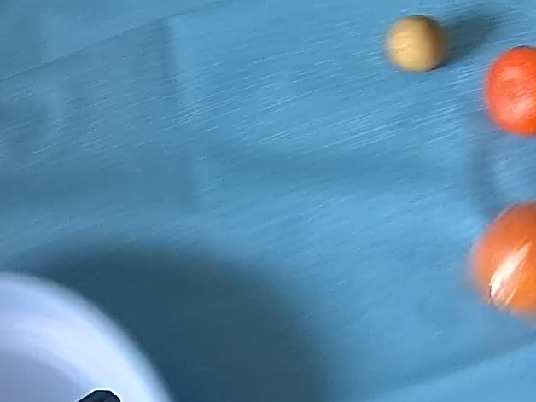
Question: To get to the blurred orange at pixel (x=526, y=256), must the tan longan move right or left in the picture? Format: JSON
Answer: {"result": "right"}

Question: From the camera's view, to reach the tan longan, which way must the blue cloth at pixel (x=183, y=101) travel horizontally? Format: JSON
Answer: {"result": "right"}

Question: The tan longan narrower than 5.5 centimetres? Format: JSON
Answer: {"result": true}

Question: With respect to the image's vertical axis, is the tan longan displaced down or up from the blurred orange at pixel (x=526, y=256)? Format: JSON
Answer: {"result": "up"}

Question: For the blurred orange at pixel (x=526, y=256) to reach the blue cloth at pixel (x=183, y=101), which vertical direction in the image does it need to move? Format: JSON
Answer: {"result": "up"}

